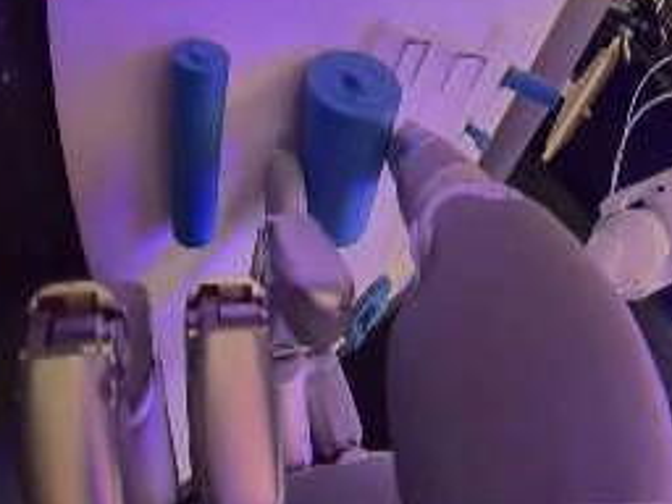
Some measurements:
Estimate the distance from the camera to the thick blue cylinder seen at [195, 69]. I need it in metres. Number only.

0.070

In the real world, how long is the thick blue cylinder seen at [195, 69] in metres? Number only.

0.049

